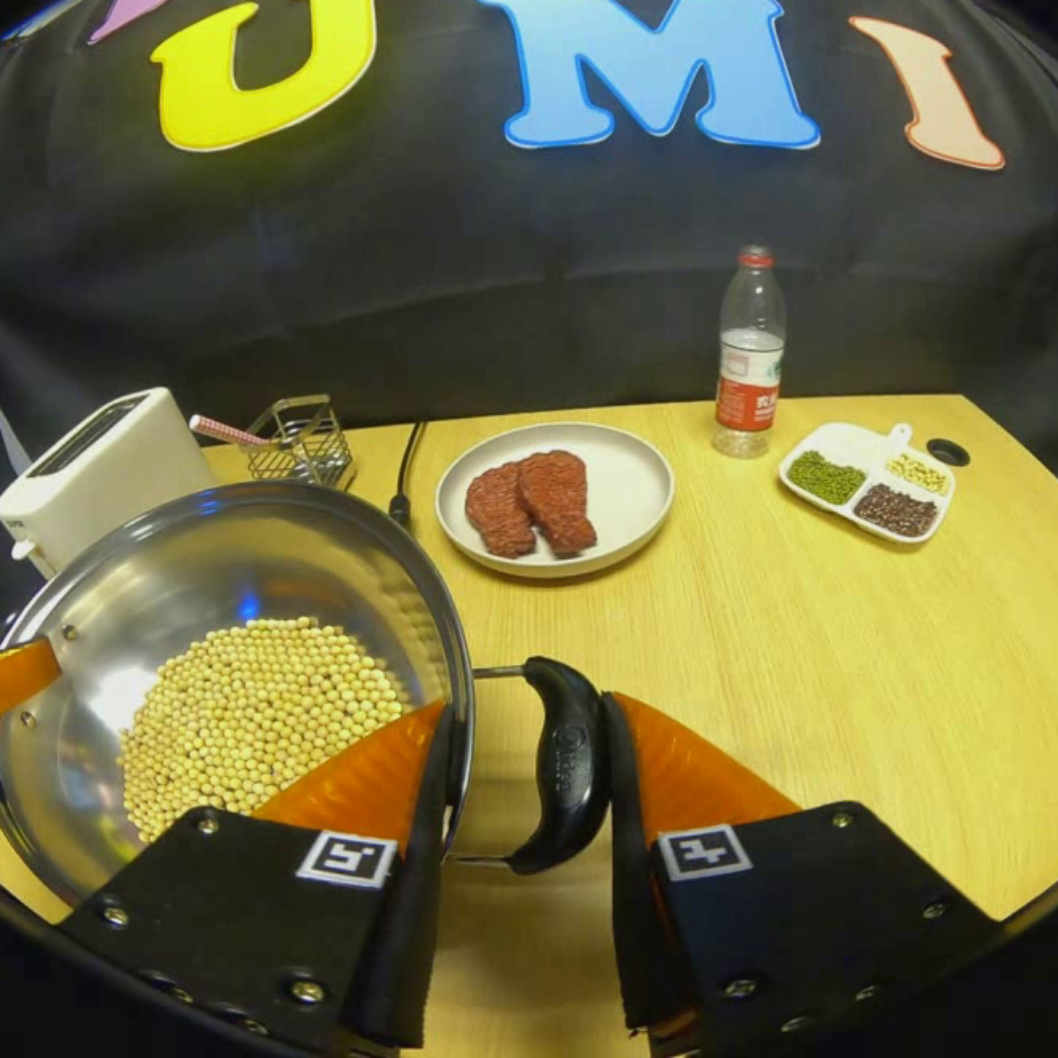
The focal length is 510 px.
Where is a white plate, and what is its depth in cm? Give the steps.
Position in the image: (629, 467)
Opposite edges: (436, 500), (670, 500)
Apparent span = 670 − 436 = 234 px
Actual span ≈ 20.2 cm
Distance = focal length × actual span ÷ apparent span = 510 × 20.2 ÷ 234 = 44.0 cm
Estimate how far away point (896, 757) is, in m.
0.199
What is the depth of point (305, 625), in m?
0.228
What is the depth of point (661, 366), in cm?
56.0
